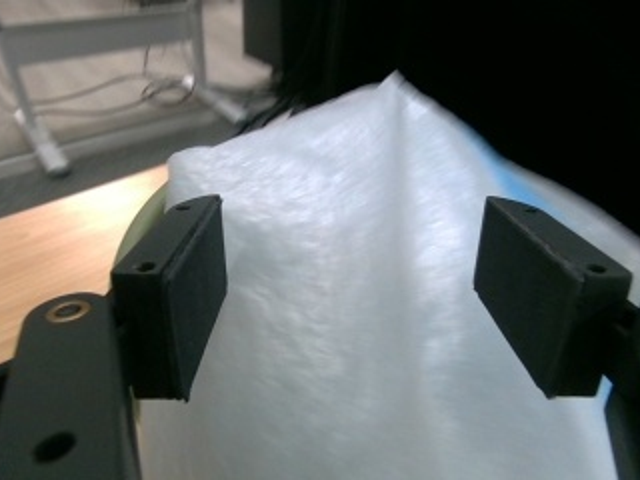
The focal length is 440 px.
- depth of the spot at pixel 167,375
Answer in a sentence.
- From where the picture was taken, the spot at pixel 167,375 is about 8 centimetres away.
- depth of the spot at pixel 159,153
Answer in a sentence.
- From where the picture was taken, the spot at pixel 159,153 is about 170 centimetres away.
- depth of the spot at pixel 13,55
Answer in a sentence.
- From where the picture was taken, the spot at pixel 13,55 is about 152 centimetres away.
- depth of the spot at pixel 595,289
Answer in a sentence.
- From where the picture was taken, the spot at pixel 595,289 is about 8 centimetres away.
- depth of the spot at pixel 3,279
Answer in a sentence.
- From where the picture was taken, the spot at pixel 3,279 is about 40 centimetres away.
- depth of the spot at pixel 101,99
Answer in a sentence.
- From where the picture was taken, the spot at pixel 101,99 is about 198 centimetres away.
